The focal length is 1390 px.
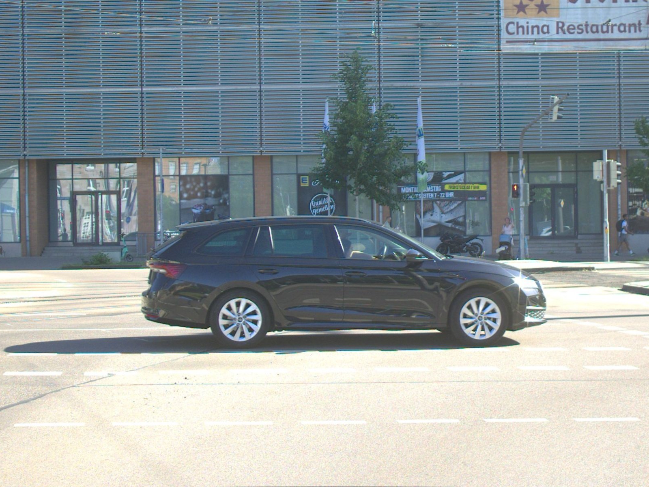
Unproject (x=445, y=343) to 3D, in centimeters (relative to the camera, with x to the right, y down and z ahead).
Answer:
(136, 111, 1554)

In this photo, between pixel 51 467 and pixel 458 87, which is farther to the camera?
pixel 458 87

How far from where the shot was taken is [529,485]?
8107 millimetres

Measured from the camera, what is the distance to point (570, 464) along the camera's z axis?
29.0 ft

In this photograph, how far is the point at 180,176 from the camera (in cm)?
6340

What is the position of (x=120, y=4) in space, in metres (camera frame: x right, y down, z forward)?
(-9.27, -10.78, 63.09)

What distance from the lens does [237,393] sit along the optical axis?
11.8m

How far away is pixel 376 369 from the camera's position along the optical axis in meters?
13.6

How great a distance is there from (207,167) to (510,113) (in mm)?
13895

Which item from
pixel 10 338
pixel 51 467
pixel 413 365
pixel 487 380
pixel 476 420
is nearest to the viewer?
pixel 51 467

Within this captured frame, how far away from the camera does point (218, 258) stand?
1531cm

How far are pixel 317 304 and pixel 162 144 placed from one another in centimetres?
4836

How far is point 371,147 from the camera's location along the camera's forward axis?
53283 millimetres

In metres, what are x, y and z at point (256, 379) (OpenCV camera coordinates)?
(-0.62, 1.24, 12.75)

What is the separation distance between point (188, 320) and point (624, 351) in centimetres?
482

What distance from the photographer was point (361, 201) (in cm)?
6310

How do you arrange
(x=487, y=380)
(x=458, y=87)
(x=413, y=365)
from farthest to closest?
(x=458, y=87)
(x=413, y=365)
(x=487, y=380)

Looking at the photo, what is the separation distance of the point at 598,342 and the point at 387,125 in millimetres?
38065

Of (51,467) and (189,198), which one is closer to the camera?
(51,467)

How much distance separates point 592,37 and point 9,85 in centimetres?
2635

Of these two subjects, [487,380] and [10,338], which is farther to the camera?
[10,338]

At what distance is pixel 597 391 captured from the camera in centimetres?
1201

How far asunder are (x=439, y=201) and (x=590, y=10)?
424 inches
